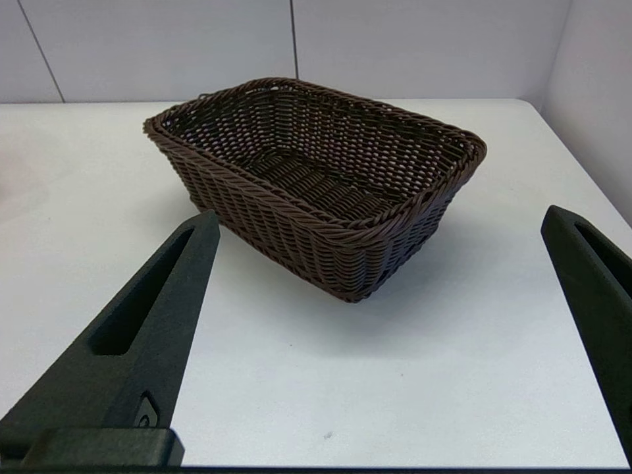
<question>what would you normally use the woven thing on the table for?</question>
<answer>it's normally used for holding or carrying things like bread, fruit or small household items.</answer>
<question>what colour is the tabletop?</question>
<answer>white</answer>
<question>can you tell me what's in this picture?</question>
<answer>an empty dark brown woven basket sits on a white table against pale walls, with two dark gripper fingers at the sides of the view.</answer>
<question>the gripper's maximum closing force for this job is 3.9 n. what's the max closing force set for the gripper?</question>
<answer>the maximum closing force is set to 3.9 n.</answer>
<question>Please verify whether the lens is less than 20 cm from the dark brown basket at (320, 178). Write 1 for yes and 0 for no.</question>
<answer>0</answer>
